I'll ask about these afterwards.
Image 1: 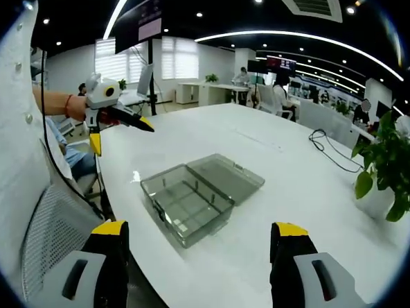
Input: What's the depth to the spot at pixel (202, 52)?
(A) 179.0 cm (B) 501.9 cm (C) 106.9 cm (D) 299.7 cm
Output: (B) 501.9 cm
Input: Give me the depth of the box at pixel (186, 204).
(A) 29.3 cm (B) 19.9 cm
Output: (A) 29.3 cm
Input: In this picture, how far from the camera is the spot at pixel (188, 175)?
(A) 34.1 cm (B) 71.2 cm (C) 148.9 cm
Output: (A) 34.1 cm
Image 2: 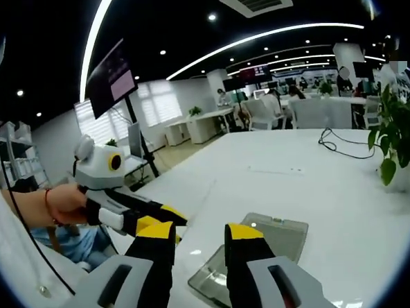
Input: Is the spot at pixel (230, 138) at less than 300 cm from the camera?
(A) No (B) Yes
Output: (B) Yes
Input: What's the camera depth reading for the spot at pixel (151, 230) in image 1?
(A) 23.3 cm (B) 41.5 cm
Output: (A) 23.3 cm
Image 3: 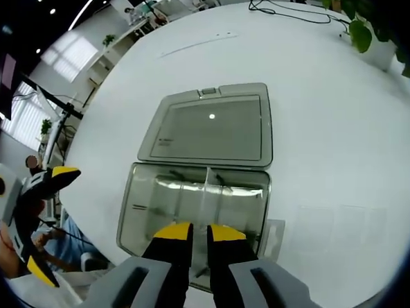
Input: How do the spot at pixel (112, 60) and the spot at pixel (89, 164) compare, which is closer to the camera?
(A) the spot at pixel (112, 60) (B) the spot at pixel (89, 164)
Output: (B) the spot at pixel (89, 164)
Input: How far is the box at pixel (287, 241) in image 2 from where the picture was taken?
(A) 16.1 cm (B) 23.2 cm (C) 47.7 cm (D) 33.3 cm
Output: (B) 23.2 cm
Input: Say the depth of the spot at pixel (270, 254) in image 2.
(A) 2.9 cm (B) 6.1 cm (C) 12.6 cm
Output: (B) 6.1 cm
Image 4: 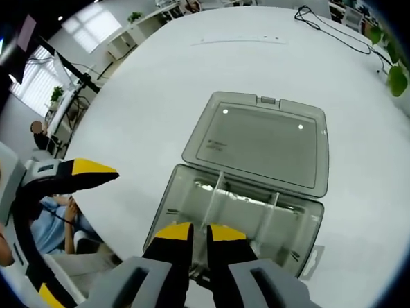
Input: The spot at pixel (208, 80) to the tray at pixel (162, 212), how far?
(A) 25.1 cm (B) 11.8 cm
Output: (A) 25.1 cm
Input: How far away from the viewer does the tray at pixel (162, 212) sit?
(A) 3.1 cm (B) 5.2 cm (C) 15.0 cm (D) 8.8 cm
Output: (C) 15.0 cm
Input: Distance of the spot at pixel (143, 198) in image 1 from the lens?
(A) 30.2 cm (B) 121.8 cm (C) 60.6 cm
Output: (A) 30.2 cm
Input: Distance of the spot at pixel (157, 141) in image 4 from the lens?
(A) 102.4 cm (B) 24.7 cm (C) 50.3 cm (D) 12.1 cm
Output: (B) 24.7 cm
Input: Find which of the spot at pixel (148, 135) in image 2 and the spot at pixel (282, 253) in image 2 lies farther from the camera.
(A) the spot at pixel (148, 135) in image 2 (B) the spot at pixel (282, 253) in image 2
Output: (A) the spot at pixel (148, 135) in image 2
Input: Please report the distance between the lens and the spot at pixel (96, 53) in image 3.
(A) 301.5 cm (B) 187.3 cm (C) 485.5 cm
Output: (A) 301.5 cm
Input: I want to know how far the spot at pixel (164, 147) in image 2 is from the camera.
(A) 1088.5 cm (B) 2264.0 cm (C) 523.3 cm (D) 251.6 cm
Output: (C) 523.3 cm
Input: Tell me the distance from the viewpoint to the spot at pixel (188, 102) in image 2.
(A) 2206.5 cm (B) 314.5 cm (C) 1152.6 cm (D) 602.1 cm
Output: (D) 602.1 cm
